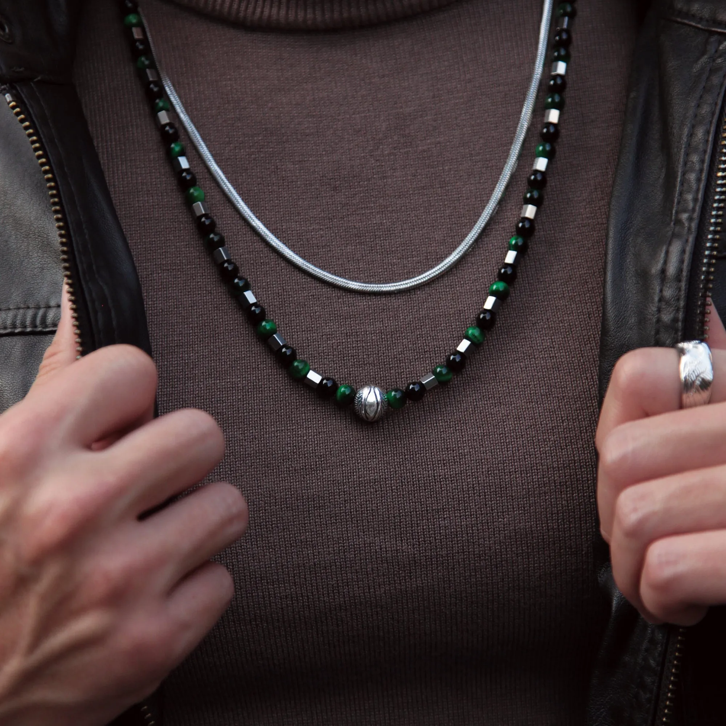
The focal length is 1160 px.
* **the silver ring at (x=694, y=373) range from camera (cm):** 39.3
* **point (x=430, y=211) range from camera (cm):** 49.8
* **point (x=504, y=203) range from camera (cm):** 50.4
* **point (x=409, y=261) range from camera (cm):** 49.0
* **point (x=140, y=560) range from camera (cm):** 37.4
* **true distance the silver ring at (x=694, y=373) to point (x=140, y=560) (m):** 0.195
